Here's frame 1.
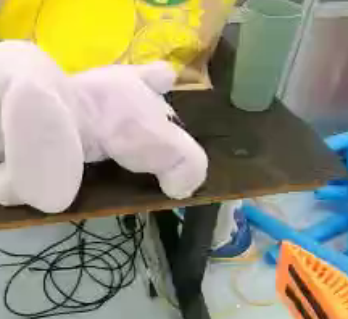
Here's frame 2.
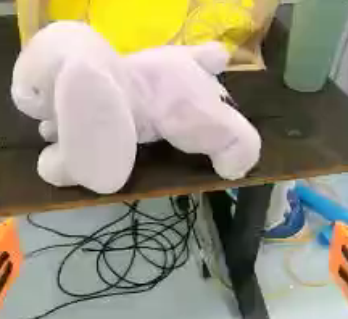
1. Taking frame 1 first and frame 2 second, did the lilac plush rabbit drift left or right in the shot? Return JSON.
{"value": "right"}
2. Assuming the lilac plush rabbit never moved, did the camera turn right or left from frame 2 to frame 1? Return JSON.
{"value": "right"}
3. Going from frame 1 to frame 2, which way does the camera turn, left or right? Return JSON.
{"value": "left"}
